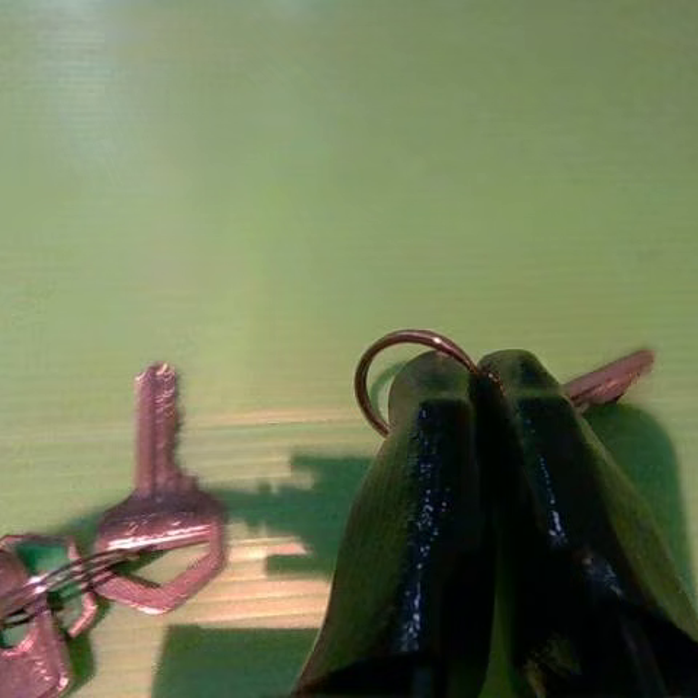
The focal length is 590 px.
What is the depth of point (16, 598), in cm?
9.3
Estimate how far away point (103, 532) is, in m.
0.10
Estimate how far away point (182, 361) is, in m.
0.11
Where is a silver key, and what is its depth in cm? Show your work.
Position in the image: (166, 515)
Opposite edges: (159, 364), (159, 612)
Span in pixels = 612 − 364 = 248 px
True span ≈ 4.3 cm
Depth = focal length × true span / span in pixels = 590 × 4.3 / 248 = 10.2 cm
